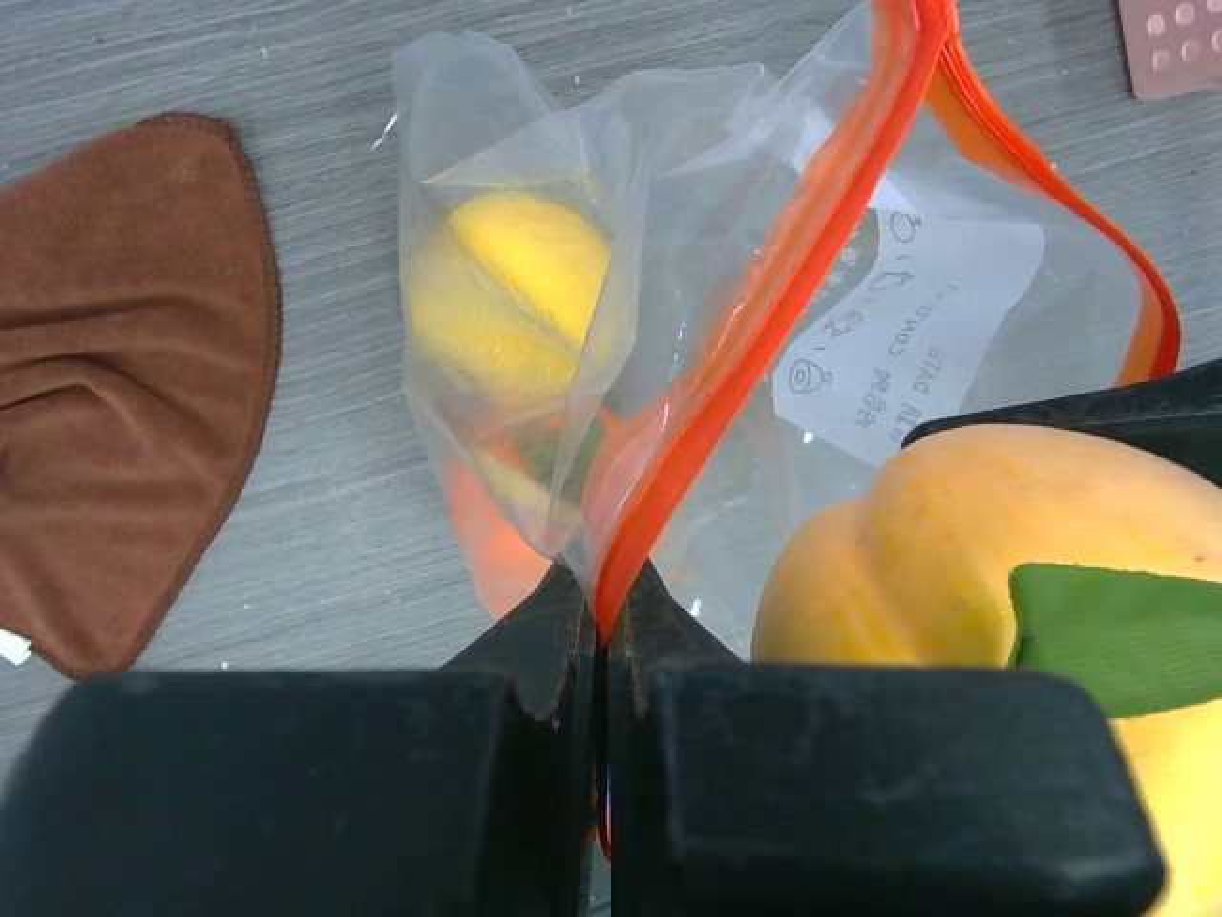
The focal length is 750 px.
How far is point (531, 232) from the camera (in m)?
0.330
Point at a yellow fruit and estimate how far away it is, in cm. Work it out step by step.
Position in the image: (503, 287)
Edges: (469, 386), (528, 194)
Size in the image = √((528 − 469)² + (386 − 194)²) = 201 px
Actual size ≈ 8.9 cm
Distance = focal length × actual size ÷ size in the image = 750 × 8.9 ÷ 201 = 33.2 cm
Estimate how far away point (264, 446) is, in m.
0.346
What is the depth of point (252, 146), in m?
0.315
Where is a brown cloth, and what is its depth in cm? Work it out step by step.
Position in the image: (138, 262)
Edges: (139, 125), (139, 654)
Size in the image = 654 − 125 = 529 px
Actual size ≈ 24.1 cm
Distance = focal length × actual size ÷ size in the image = 750 × 24.1 ÷ 529 = 34.2 cm
